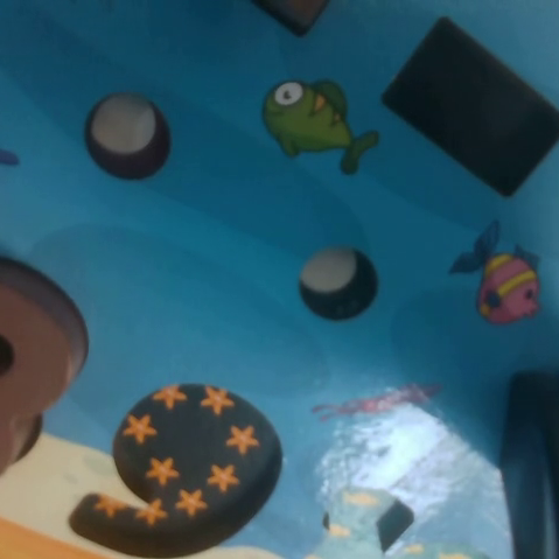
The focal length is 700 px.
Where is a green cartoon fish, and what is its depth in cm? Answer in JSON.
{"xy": [302, 116], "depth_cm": 11.3}
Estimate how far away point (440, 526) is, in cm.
14.0
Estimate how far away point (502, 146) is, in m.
0.115
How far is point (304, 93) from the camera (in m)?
0.112
